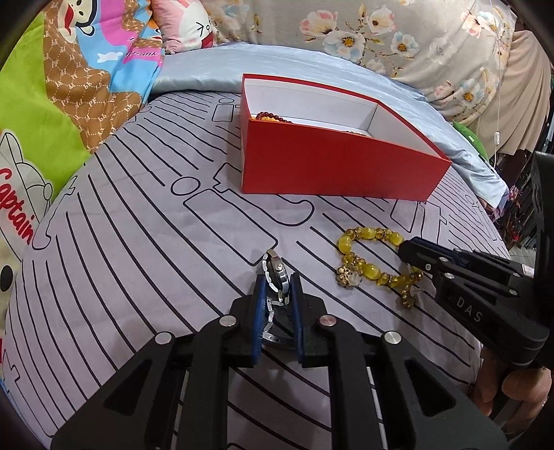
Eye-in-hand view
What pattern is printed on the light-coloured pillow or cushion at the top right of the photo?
A floral pattern
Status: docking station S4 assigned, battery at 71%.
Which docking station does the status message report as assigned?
Station S4
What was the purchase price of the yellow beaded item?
The price of the yellow beaded item cannot be determined from the photo.
At what distance from the camera does the spot at [349, 276] appear? Answer in a sentence.
Relative to the camera, the spot at [349, 276] sits at a depth of 138mm.
What's the depth to the spot at [378, 119]? Answer in a sentence.
From the lens, the spot at [378, 119] is about 296mm away.
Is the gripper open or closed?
The gripper is slightly open, with a narrow gap between its two black fingers.
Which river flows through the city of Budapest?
The Danube
